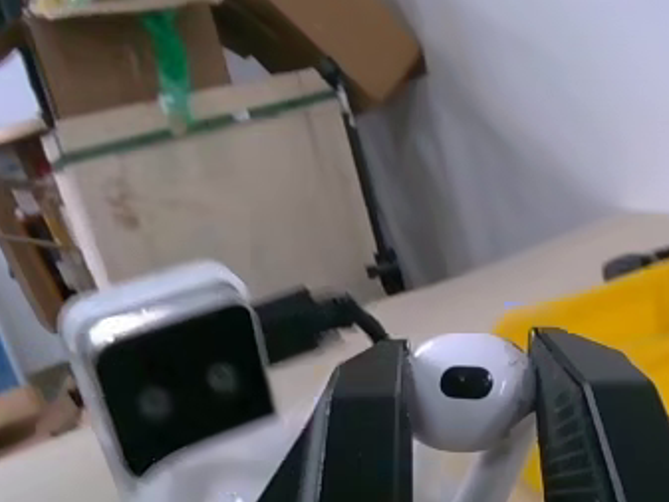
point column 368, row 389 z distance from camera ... 0.081 meters
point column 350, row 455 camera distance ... 0.069 meters
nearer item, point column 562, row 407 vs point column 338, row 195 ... point column 562, row 407
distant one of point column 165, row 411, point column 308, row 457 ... point column 165, row 411
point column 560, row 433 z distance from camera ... 0.079 meters
